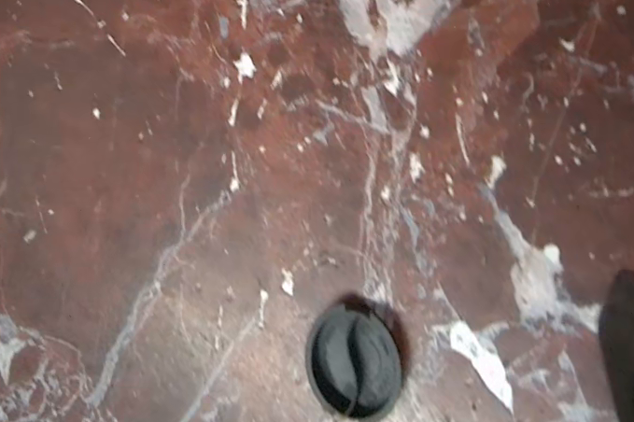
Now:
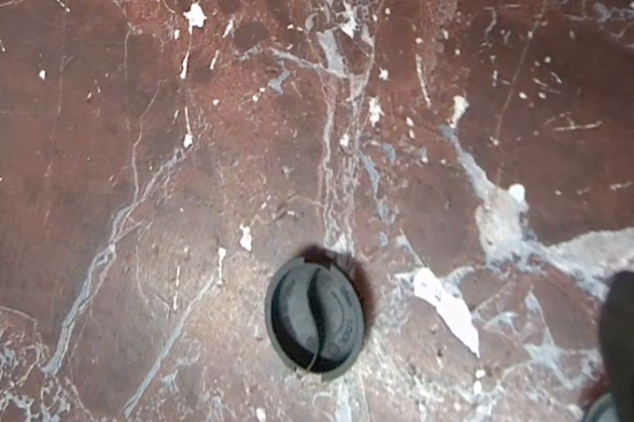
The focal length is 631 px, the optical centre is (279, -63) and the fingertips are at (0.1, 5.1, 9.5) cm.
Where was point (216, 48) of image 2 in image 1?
[264, 97]
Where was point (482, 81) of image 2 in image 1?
[519, 144]
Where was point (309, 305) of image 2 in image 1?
[348, 352]
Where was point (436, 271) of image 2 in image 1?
[472, 325]
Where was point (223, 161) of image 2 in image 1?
[268, 206]
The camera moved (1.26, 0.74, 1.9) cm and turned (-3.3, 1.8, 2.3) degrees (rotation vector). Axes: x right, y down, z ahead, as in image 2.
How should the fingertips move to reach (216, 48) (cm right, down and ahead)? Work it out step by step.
Same point in image 1: (264, 97)
Lens distortion: small
Corrected for the turn = (264, 97) rotated by (3.3, -1.8, -2.3) degrees = (250, 60)
Disparity in x = 250 - 216 = 34 px
Pixels from centre = 250 - 279 = -29 px
Depth = (focal length * move right - pixels from centre * move ahead) / disparity = (631 * 1.26 - (-29) * 1.9) / 34 = (795.06 - (-55.1)) / 34 = 850.16 / 34 = 25.0 cm
Right of the camera ~ -2.5 cm
Down from the camera ~ 4.1 cm
From the fingertips = (right, down, depth) - fingertips = (-2.5, 4.1, 25.0) - (0.1, 5.1, 9.5) = (-2.6, -1.0, 15.5) cm
Between the fingers? no
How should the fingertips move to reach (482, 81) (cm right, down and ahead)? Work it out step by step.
Same point in image 1: (519, 144)
Lens distortion: small
Corrected for the turn = (519, 144) rotated by (3.3, -1.8, -2.3) degrees = (500, 93)
Disparity in x = 500 - 482 = 18 px
Pixels from centre = 500 - 279 = 221 px
Depth = (focal length * move right - pixels from centre * move ahead) / disparity = (631 * 1.26 - 221 * 1.9) / 18 = (795.06 - 419.9) / 18 = 375.16 / 18 = 20.8 cm
Right of the camera ~ 6.7 cm
Down from the camera ~ 4.4 cm
From the fingertips = (right, down, depth) - fingertips = (6.7, 4.4, 20.8) - (0.1, 5.1, 9.5) = (6.6, -0.7, 11.3) cm
Between the fingers? no
